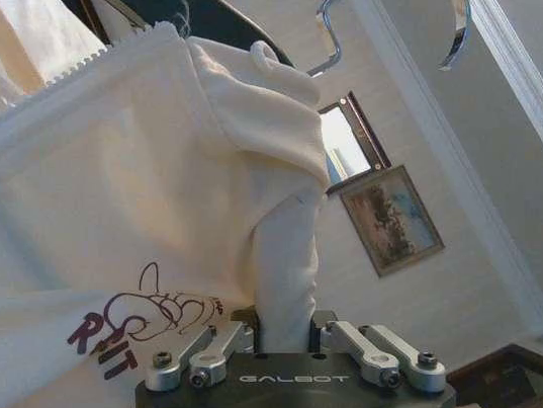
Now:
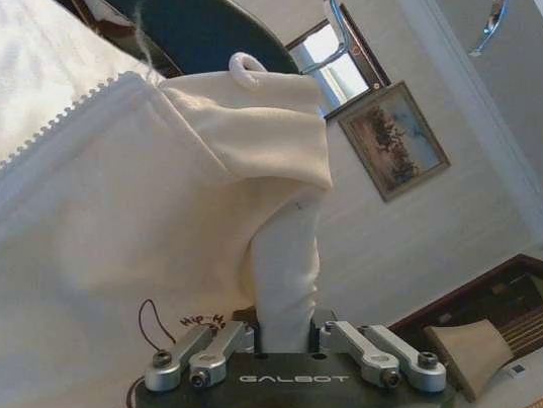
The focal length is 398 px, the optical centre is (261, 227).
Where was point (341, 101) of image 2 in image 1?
[342, 178]
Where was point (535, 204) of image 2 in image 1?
[527, 294]
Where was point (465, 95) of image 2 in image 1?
[461, 184]
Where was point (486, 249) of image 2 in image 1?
[478, 335]
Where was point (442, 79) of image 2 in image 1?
[439, 167]
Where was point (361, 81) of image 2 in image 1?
[363, 161]
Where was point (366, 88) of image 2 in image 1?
[368, 168]
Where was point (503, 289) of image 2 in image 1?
[494, 378]
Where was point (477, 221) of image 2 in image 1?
[470, 305]
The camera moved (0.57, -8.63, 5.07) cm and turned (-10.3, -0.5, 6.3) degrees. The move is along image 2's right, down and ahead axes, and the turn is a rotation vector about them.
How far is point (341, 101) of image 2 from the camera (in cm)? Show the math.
Same point in image 1: (342, 178)
Lens distortion: small
Without the rotation = (342, 178) rotated by (10.3, 0.5, -6.3) degrees = (339, 94)
Parallax in y = 94 - 101 = -7 px, too small to triangulate
Estimated depth ≈ 328.8 cm
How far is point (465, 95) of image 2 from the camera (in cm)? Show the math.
Same point in image 1: (461, 184)
Lens distortion: small
Without the rotation = (461, 184) rotated by (10.3, 0.5, -6.3) degrees = (464, 86)
Parallax in y = 86 - 95 = -9 px, too small to triangulate
Estimated depth ≈ 323.2 cm
